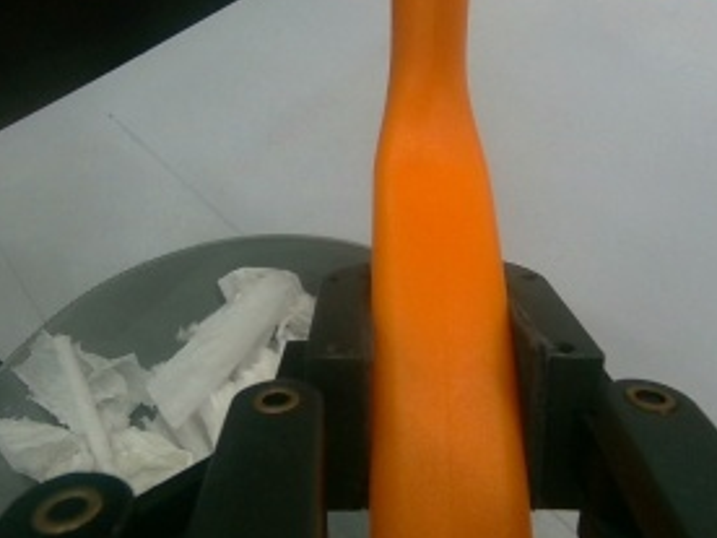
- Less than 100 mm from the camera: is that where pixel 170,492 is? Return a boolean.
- True
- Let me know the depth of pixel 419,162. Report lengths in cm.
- 11.6 cm
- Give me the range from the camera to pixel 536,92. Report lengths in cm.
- 29.2 cm
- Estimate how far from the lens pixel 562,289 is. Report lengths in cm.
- 21.6 cm
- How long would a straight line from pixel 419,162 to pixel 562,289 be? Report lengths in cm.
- 12.4 cm
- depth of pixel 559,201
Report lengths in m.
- 0.244 m
